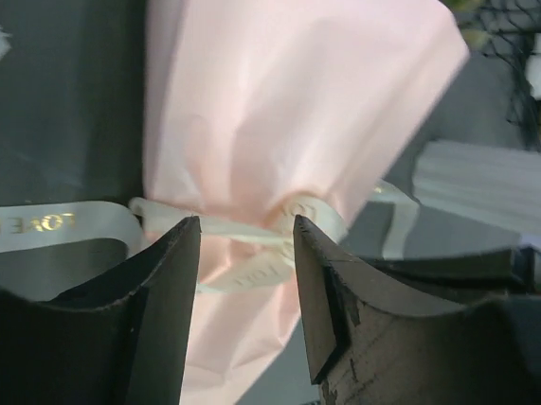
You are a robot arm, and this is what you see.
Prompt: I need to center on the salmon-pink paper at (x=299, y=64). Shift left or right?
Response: right

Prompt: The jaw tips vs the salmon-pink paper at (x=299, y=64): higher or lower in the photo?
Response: lower

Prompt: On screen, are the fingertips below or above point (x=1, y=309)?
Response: above

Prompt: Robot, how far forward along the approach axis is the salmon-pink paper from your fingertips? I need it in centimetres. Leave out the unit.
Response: 10.0

